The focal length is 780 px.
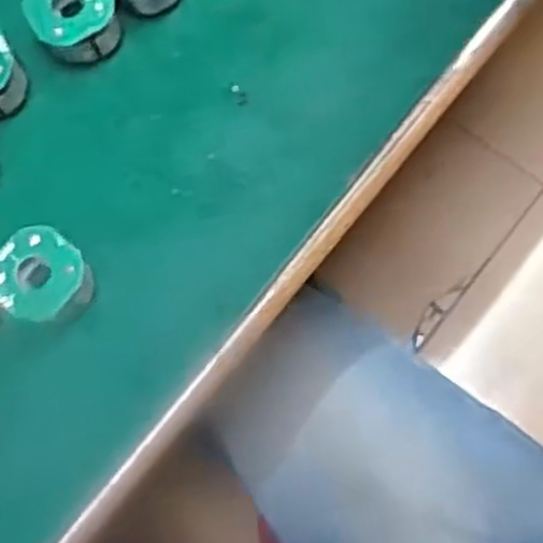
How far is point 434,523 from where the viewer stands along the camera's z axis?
44.9 centimetres

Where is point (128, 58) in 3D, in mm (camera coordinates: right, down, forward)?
(-55, -82, 319)

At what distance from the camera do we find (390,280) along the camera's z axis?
4.209 ft

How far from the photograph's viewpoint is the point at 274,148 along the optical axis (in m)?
0.299

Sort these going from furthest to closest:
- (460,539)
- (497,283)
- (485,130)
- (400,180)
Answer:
1. (400,180)
2. (485,130)
3. (497,283)
4. (460,539)

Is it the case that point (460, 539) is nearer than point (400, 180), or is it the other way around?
point (460, 539)

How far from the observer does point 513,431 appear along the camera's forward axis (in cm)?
47.0

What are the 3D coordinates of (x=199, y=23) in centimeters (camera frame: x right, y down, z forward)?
(-2.7, -9.7, 31.8)

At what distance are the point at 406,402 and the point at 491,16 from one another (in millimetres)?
251

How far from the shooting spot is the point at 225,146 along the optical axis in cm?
30.3

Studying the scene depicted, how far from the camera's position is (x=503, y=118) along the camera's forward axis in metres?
1.073

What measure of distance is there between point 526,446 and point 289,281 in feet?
0.839

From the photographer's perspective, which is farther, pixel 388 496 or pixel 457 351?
pixel 457 351

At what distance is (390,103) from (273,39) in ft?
0.178

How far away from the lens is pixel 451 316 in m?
1.028

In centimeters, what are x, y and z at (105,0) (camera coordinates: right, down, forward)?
(-5.9, -9.8, 30.1)

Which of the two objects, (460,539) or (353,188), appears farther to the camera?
(460,539)

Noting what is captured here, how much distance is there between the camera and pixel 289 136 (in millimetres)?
300

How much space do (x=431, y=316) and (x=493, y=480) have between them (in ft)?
2.008

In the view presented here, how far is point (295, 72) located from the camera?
0.307 metres

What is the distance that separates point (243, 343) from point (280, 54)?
11.3cm

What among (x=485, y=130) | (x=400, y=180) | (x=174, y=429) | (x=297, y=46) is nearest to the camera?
(x=174, y=429)

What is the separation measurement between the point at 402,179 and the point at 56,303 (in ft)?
3.274
